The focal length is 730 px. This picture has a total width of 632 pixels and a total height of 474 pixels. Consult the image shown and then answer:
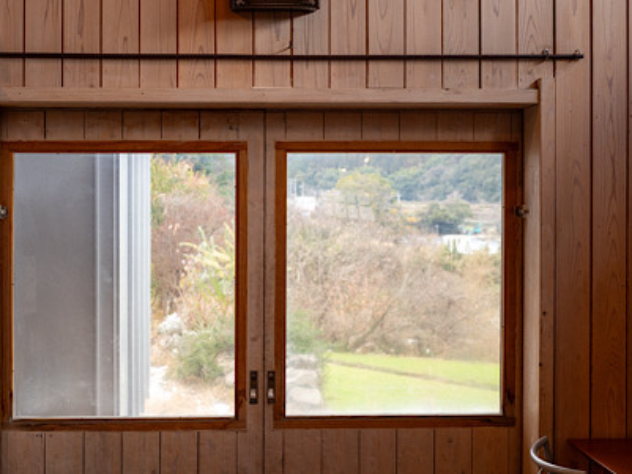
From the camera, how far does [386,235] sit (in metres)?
2.77

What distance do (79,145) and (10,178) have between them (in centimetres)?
28

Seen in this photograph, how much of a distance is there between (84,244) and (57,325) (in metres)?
0.31

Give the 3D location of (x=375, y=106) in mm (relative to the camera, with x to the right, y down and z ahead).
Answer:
(213, -469, 2614)

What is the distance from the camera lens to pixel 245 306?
2.70 meters

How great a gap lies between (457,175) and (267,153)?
0.72 metres

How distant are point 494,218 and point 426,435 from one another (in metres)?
0.85

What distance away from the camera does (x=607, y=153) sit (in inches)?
106

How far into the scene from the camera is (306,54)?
101 inches

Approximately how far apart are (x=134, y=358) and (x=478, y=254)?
52.9 inches

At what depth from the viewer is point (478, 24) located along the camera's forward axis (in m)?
2.62

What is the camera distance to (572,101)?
2.67 metres

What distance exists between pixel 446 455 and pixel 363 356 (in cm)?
47

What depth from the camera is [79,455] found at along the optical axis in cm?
266

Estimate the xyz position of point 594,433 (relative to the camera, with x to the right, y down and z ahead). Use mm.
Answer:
(996, 703, 2730)

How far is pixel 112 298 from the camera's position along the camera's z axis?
8.78ft

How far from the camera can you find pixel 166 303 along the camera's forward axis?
270 centimetres

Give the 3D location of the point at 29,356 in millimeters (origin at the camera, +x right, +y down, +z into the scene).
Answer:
(-1057, 442, 2657)
